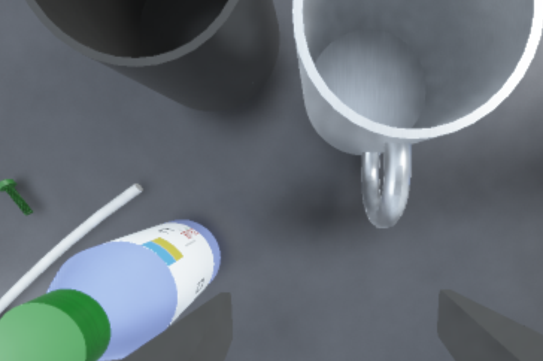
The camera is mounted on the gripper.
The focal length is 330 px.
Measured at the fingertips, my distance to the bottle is 0.08 metres.
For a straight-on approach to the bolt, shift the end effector 0.20 metres left and 0.03 metres up.
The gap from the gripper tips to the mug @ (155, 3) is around 0.21 metres.
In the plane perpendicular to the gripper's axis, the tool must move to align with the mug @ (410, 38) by 0.05 metres right and 0.12 metres up.
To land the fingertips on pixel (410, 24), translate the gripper 0.05 metres right, 0.13 metres up and 0.08 metres forward.
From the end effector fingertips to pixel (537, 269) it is 0.17 metres.
